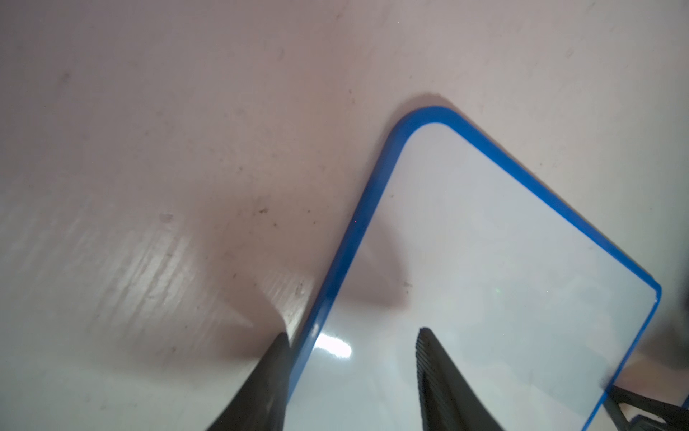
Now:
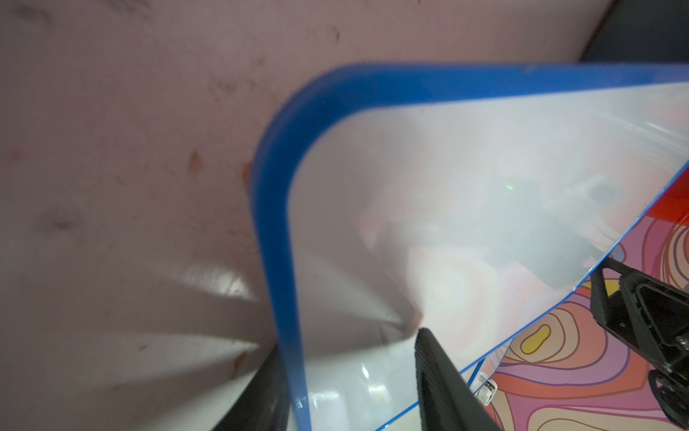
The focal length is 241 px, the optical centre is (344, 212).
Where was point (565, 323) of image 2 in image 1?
out of view
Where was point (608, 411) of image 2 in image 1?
out of view
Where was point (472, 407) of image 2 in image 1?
on the gripper
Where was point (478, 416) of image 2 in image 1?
on the gripper
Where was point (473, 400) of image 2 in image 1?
on the gripper
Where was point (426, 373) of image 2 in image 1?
on the gripper
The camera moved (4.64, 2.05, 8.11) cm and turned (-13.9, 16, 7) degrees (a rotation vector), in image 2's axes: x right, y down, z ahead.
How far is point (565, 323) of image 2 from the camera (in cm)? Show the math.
In image 1: out of view, so can't triangulate
Estimated depth: about 61.5 cm
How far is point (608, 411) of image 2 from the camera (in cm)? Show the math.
In image 1: out of view, so can't triangulate
Estimated depth: about 53.4 cm
